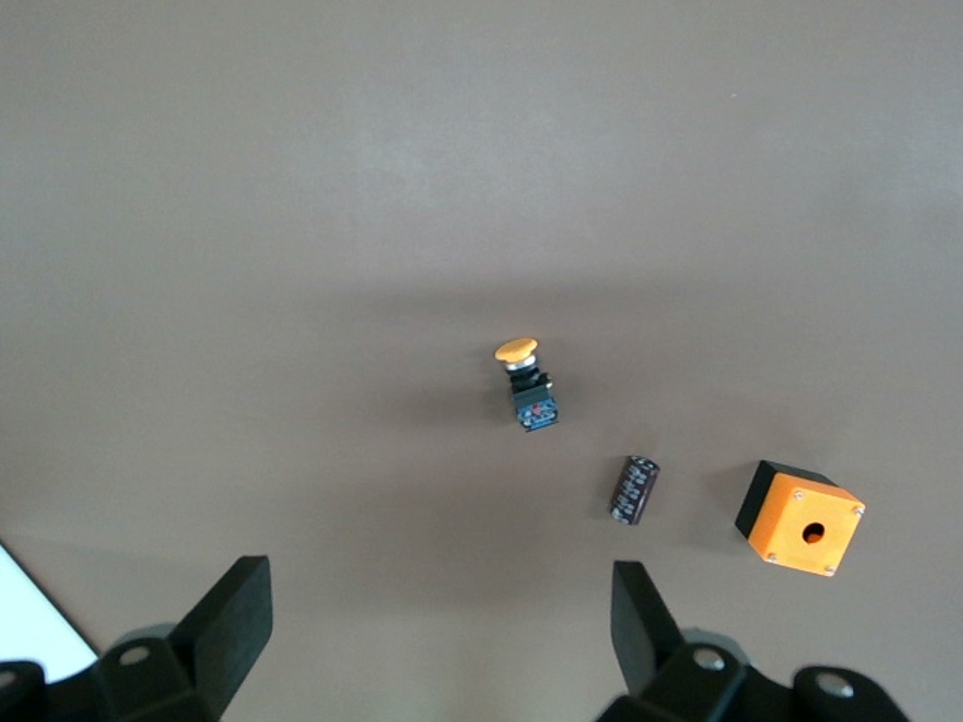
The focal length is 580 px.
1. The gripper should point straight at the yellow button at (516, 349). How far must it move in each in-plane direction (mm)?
right by 42 mm, up by 31 mm
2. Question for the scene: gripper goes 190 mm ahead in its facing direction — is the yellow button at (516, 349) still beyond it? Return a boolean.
true
